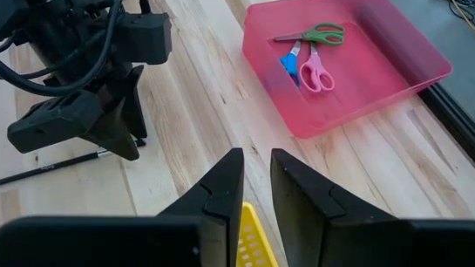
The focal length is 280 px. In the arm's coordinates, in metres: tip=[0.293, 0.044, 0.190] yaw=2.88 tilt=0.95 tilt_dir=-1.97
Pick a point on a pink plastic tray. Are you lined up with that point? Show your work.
Pink plastic tray: pixel (384, 65)
Going straight down, the gripper lands at: (203, 241)
Gap right in the image ≈ 0.287 m
Gap up in the image ≈ 0.277 m
Image right, in the arm's axes = (cos(yaw), sin(yaw)) = (cos(2.88), sin(2.88)) = (-0.966, 0.259)
Image up, in the arm's axes = (-sin(yaw), cos(yaw)) = (-0.259, -0.966)
Move = gap right · image right + gap up · image up = 0.287 · (-0.966, 0.259) + 0.277 · (-0.259, -0.966) = (-0.349, -0.193) m
Goal = tip + move = (0.293, 0.044) + (-0.349, -0.193) = (-0.056, -0.149) m
Length of the move = √((-0.349)² + (-0.193)²) = 0.399 m
Lined up (within 0.02 m)? 0.399 ≥ 0.02, so no
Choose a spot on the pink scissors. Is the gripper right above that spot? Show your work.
Pink scissors: pixel (316, 79)
Going straight down, the gripper lands at: (203, 241)
Gap right in the image ≈ 0.149 m
Gap up in the image ≈ 0.215 m
Image right, in the arm's axes = (cos(yaw), sin(yaw)) = (cos(2.88), sin(2.88)) = (-0.966, 0.259)
Image up, in the arm's axes = (-sin(yaw), cos(yaw)) = (-0.259, -0.966)
Move = gap right · image right + gap up · image up = 0.149 · (-0.966, 0.259) + 0.215 · (-0.259, -0.966) = (-0.200, -0.169) m
Goal = tip + move = (0.293, 0.044) + (-0.200, -0.169) = (0.093, -0.125) m
Length of the move = √((-0.200)² + (-0.169)²) = 0.262 m
Lined up (within 0.02 m)? 0.262 ≥ 0.02, so no
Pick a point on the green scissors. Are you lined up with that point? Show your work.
Green scissors: pixel (327, 32)
Going straight down, the gripper lands at: (203, 241)
Gap right in the image ≈ 0.184 m
Gap up in the image ≈ 0.316 m
Image right, in the arm's axes = (cos(yaw), sin(yaw)) = (cos(2.88), sin(2.88)) = (-0.966, 0.259)
Image up, in the arm's axes = (-sin(yaw), cos(yaw)) = (-0.259, -0.966)
Move = gap right · image right + gap up · image up = 0.184 · (-0.966, 0.259) + 0.316 · (-0.259, -0.966) = (-0.260, -0.258) m
Goal = tip + move = (0.293, 0.044) + (-0.260, -0.258) = (0.033, -0.214) m
Length of the move = √((-0.260)² + (-0.258)²) = 0.366 m
Lined up (within 0.02 m)? 0.366 ≥ 0.02, so no
